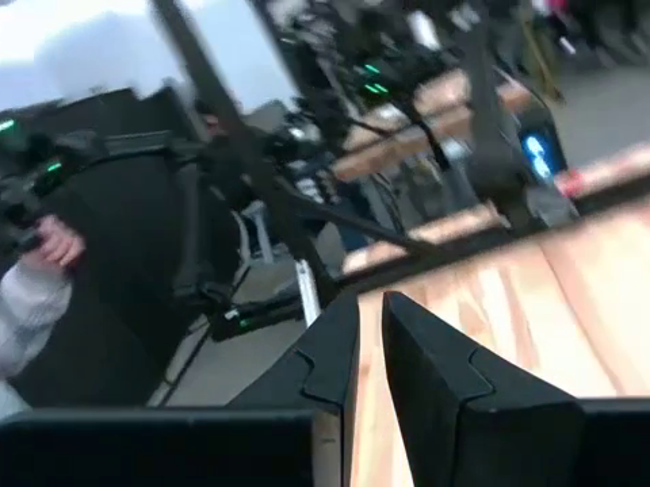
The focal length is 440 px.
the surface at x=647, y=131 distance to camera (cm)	267.2
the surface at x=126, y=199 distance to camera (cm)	311.8
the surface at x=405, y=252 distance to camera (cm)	84.1
